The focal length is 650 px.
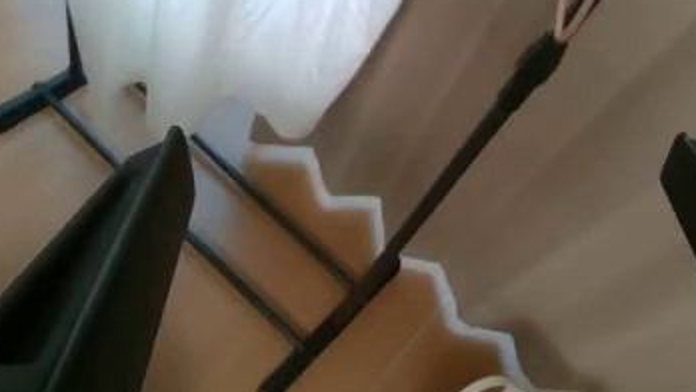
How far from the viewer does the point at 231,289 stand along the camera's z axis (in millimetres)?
1229

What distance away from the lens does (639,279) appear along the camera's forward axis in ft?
3.06

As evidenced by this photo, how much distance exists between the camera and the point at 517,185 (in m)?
1.01

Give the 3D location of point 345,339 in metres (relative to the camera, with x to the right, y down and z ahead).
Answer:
(-0.003, 0.271, 1.241)

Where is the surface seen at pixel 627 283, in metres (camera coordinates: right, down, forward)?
(0.421, 0.131, 0.955)

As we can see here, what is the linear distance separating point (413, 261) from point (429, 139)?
32.8 cm

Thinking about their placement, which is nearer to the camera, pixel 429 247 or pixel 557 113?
pixel 557 113

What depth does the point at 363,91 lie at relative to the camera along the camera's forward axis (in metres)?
1.06

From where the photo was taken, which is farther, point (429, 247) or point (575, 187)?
point (429, 247)

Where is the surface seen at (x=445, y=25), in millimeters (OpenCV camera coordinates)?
(139, -243, 912)

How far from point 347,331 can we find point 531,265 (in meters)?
0.39

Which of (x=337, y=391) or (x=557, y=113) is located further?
(x=337, y=391)

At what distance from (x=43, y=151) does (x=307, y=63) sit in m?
0.60

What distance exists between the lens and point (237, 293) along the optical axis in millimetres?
1228

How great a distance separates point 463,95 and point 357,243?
18.33 inches

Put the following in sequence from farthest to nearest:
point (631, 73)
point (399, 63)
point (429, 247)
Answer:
1. point (429, 247)
2. point (399, 63)
3. point (631, 73)

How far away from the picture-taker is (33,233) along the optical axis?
1166mm

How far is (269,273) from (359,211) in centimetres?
24.2

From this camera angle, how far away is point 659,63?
72.8cm

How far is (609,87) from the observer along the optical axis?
31.19 inches

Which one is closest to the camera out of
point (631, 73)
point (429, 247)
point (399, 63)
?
point (631, 73)

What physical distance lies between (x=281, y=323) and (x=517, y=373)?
1.598 feet

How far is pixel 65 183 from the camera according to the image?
1222 mm
